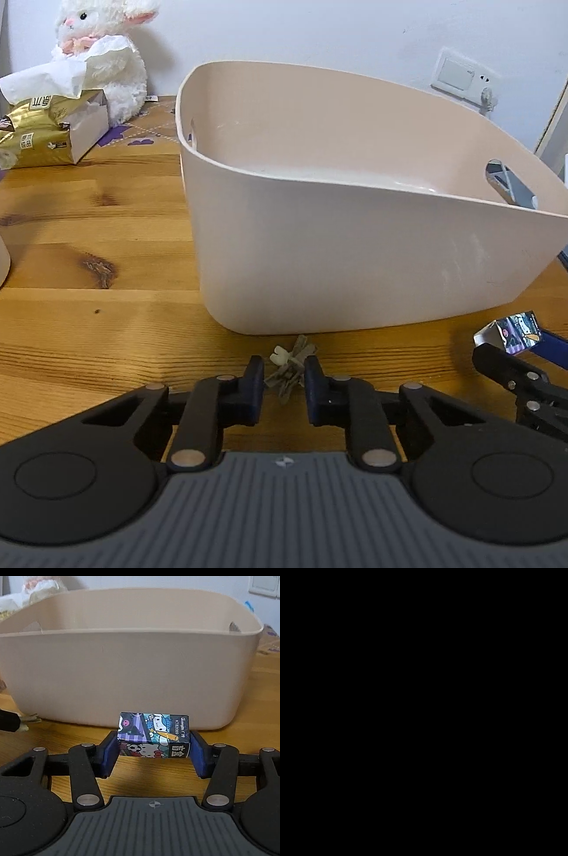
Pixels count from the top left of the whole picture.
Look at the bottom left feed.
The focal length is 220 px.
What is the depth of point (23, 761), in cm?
7.5
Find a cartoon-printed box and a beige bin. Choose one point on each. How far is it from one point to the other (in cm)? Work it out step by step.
Cartoon-printed box: pixel (155, 735), depth ~ 12.9 cm
Beige bin: pixel (123, 667), depth ~ 17.4 cm
Gap in the image plane ~ 5.1 cm
Depth gap = 17.4 - 12.9 = 4.5 cm
Distance = sqrt(gap in the image plane**2 + depth gap**2) = sqrt(5.1**2 + 4.5**2) = 6.8 cm
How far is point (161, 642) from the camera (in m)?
0.159
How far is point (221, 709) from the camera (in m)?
0.203
